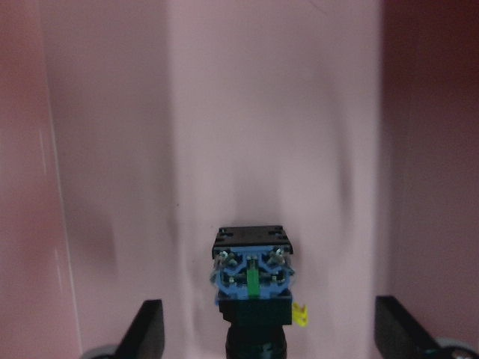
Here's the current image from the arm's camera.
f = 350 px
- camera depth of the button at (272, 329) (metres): 0.156
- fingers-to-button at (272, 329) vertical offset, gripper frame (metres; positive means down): 0.009
